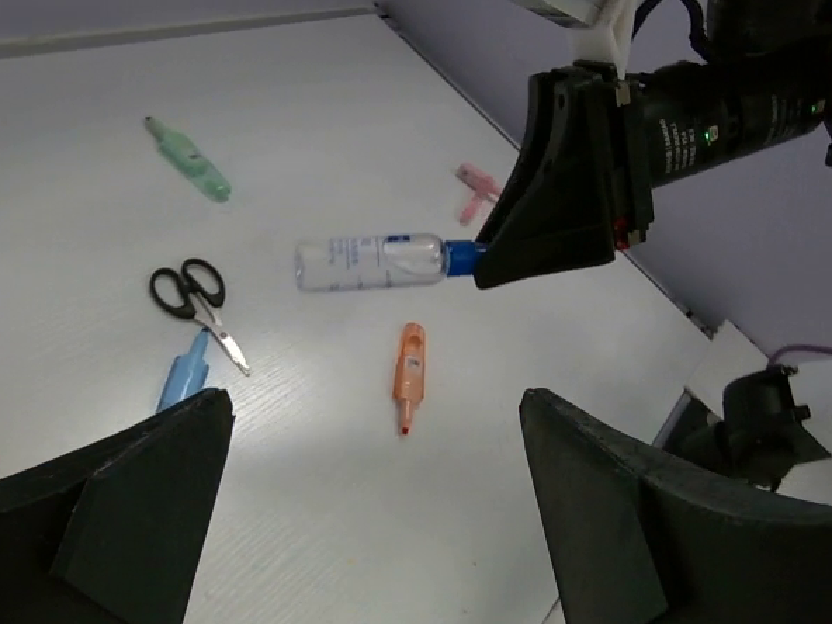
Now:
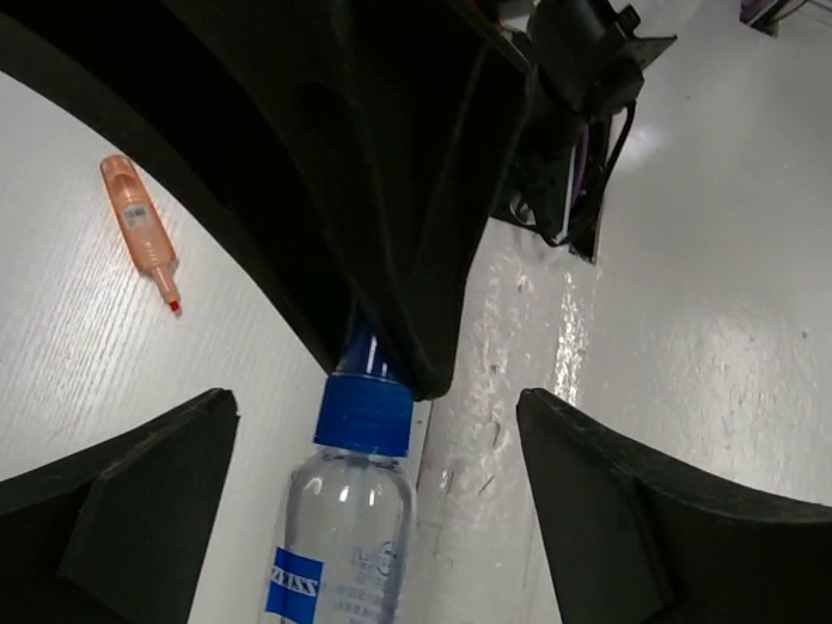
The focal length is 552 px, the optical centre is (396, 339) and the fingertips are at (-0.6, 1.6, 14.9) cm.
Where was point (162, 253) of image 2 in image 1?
[415, 393]
